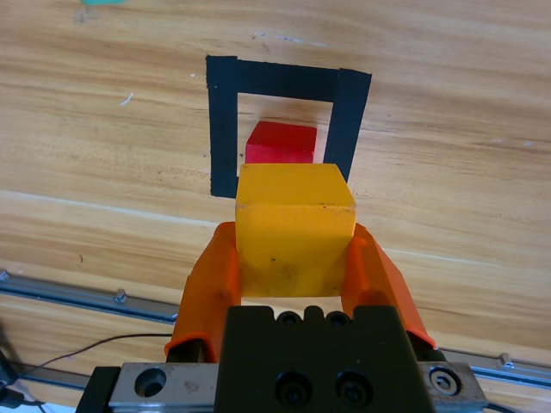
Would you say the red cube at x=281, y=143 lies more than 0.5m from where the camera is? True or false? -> False
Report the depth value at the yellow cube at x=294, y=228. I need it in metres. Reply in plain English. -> 0.123m, roughly.
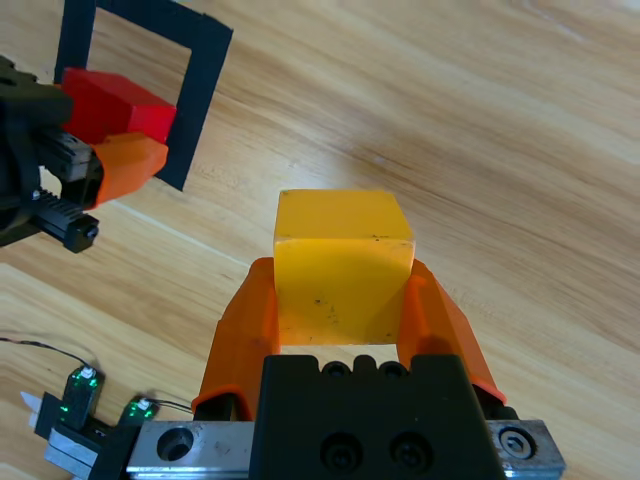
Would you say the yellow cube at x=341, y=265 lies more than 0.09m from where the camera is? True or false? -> True
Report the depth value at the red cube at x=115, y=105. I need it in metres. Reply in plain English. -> 0.192m, roughly.
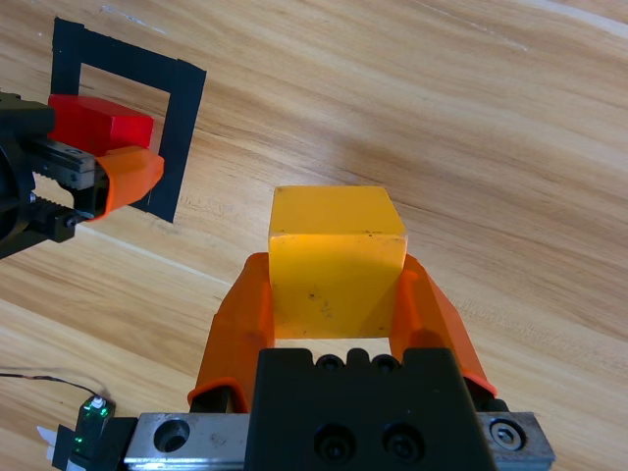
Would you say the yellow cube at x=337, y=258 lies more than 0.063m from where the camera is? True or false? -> True
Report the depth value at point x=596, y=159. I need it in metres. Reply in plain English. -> 0.211m, roughly.
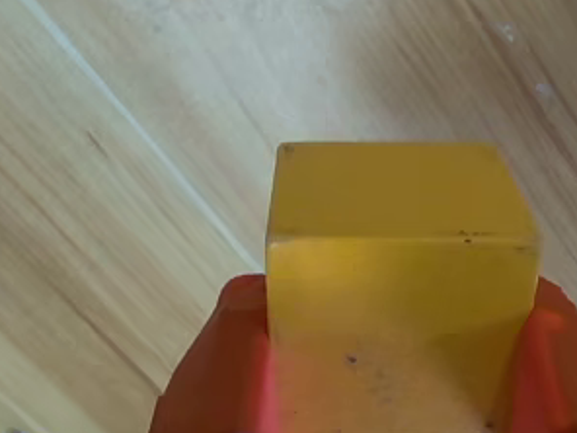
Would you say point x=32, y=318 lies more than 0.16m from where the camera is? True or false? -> True
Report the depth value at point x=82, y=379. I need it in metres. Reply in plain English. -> 0.271m, roughly.
